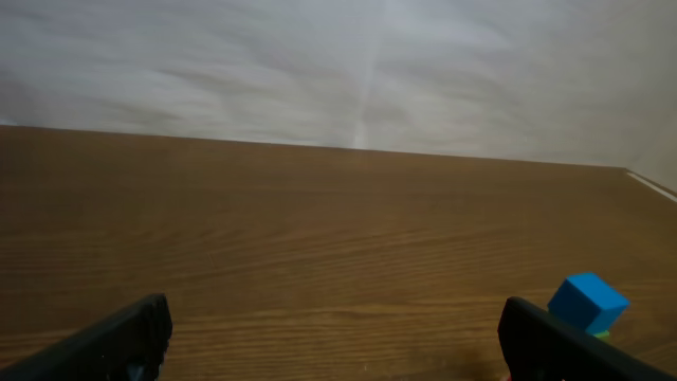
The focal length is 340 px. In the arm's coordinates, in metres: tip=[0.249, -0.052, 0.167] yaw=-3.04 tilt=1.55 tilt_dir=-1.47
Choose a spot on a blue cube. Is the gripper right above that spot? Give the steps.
Blue cube: pixel (586, 305)
Going straight down, the gripper lands: below the image
Gap right in the image ~ 0.220 m
Gap up in the image ~ 0.145 m
Image right, in the arm's axes = (cos(yaw), sin(yaw)) = (cos(-3.04), sin(-3.04)) = (-0.995, -0.101)
Image up, in the arm's axes = (-sin(yaw), cos(yaw)) = (0.101, -0.995)
Move = gap right * image right + gap up * image up = 0.220 * (-0.995, -0.101) + 0.145 * (0.101, -0.995) = (-0.204, -0.166) m
Goal = tip + move = (0.249, -0.052) + (-0.204, -0.166) = (0.045, -0.218) m
Length of the move = sqrt((-0.204)**2 + (-0.166)**2) = 0.263 m
Lined up (within 0.02 m)? 0.263 >= 0.02, so no
